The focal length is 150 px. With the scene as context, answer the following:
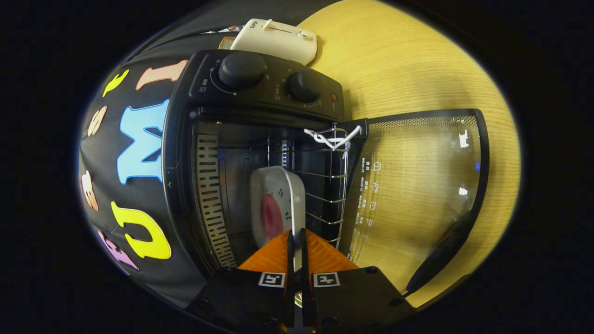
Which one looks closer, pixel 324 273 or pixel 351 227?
pixel 324 273

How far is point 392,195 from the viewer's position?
0.130 metres

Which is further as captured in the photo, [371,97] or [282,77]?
[371,97]

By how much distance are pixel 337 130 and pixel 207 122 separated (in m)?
0.116

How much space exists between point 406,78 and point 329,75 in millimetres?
128

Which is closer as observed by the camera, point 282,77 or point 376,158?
point 282,77

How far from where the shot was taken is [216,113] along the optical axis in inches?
3.58

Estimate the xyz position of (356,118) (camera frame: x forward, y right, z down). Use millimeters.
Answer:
(164, 67, -71)

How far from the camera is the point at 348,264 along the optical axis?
7.7cm

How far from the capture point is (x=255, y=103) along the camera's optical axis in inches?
3.96

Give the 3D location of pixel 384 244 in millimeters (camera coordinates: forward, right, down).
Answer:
(131, 96, 99)

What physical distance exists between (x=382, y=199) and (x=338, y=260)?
3.55 inches

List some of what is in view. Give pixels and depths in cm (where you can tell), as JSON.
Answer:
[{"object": "white dish", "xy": [279, 186]}, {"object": "wire rack", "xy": [330, 186]}, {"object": "white pop-up toaster", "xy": [279, 39]}, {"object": "wooden table", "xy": [409, 60]}, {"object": "black toaster oven", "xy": [260, 84], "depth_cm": 9.9}, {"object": "white cord", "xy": [332, 137]}]

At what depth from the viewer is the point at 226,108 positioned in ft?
0.307

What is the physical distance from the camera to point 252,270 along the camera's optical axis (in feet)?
0.227

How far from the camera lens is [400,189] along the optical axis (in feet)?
0.406

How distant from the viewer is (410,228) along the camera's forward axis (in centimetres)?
11.0

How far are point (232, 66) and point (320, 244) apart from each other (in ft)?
0.568
